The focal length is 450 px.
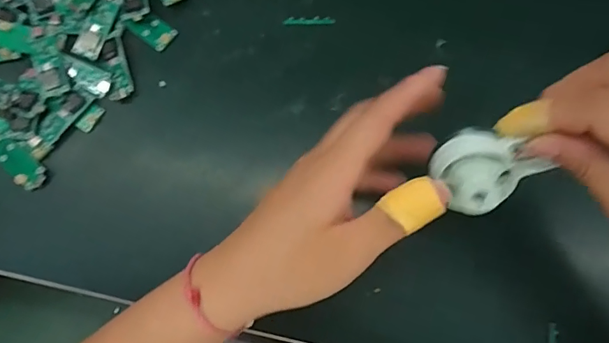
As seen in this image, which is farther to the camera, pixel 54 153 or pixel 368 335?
pixel 368 335

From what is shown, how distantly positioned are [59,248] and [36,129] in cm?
10.5

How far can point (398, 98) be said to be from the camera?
0.699 ft

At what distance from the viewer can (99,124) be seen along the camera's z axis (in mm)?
322

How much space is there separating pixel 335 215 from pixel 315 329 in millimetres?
276

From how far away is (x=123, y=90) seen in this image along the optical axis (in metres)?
0.32

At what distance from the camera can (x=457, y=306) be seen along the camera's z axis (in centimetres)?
43.2

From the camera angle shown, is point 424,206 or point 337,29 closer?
point 424,206

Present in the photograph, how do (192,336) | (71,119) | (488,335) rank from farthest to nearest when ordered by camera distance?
(488,335), (71,119), (192,336)

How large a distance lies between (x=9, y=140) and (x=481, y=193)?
0.31m

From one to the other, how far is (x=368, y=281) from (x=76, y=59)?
325mm

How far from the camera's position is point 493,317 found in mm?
416

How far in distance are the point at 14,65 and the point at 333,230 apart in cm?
27.5

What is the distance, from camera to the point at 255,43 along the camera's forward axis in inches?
13.02

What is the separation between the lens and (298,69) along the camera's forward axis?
0.33 meters

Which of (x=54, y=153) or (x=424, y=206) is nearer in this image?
(x=424, y=206)

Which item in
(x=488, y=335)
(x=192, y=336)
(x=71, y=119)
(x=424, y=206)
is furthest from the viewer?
(x=488, y=335)

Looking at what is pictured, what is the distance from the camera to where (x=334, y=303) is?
1.485 ft

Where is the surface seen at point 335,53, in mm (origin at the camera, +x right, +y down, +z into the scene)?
(23, -87, 332)

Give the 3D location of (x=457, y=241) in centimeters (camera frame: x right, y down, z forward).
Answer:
(15.1, 6.9, 44.4)

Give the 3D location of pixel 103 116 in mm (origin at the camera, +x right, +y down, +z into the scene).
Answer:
(-143, -39, 323)

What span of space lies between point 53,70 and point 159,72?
0.07 m

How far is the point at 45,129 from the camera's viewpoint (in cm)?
31.5
